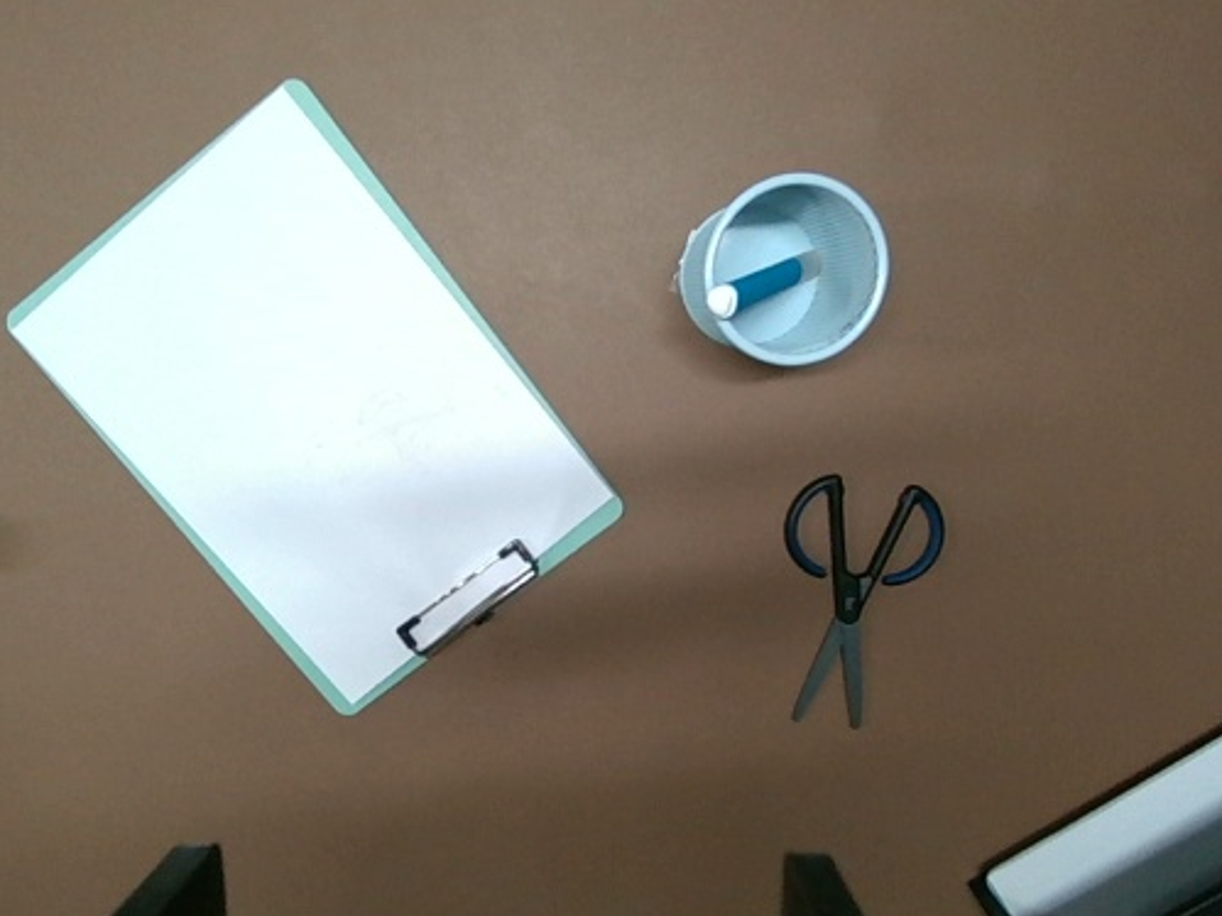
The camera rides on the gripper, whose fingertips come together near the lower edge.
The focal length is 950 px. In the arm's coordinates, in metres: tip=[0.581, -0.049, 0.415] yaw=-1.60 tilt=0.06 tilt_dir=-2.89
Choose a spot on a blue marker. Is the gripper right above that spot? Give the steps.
Blue marker: at (728, 300)
Where the gripper would land: (537, 509)
Offset right in the image ≈ 0.092 m
Offset up in the image ≈ 0.115 m
Image right, in the arm's axes = (cos(yaw), sin(yaw)) = (cos(-1.60), sin(-1.60)) = (-0.029, -1.000)
Image up, in the arm's axes = (-sin(yaw), cos(yaw)) = (1.000, -0.029)
Move = offset right · image right + offset up · image up = 0.092 · (-0.029, -1.000) + 0.115 · (1.000, -0.029) = (0.112, -0.095) m
Target = tip + move = (0.581, -0.049) + (0.112, -0.095) = (0.693, -0.144) m
Length of the move = √(0.112² + (-0.095)²) = 0.147 m
Lined up (within 0.02 m)? 0.147 ≥ 0.02, so no
